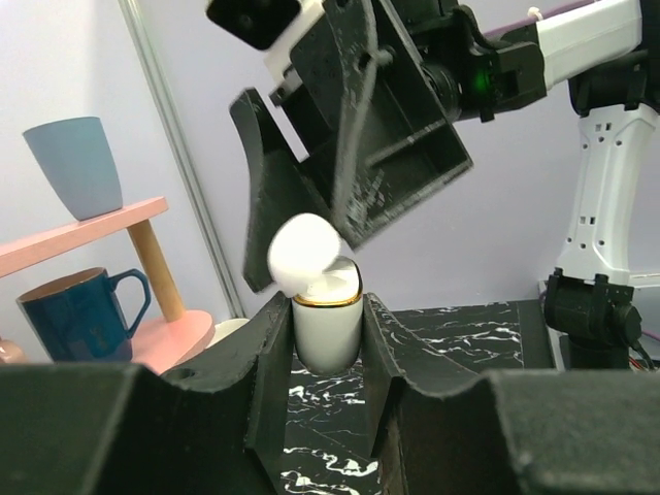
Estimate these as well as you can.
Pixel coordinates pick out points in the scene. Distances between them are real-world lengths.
<question>Distance of the point at x=458, y=210 relative to the point at x=262, y=122?</question>
<answer>25.0 inches</answer>
<question>distance from camera to the point at x=458, y=210?</question>
<answer>31.2 inches</answer>
<question>Work out how far the point at x=140, y=230 is from the camera's viewpoint.</question>
<answer>20.2 inches</answer>
<question>Which object has the greater depth, the point at x=368, y=61 or the point at x=303, y=244?</question>
<answer>The point at x=368, y=61</answer>
<question>Given the point at x=221, y=105 and the point at x=633, y=242, return the one closer to the camera.</question>
<answer>The point at x=633, y=242</answer>
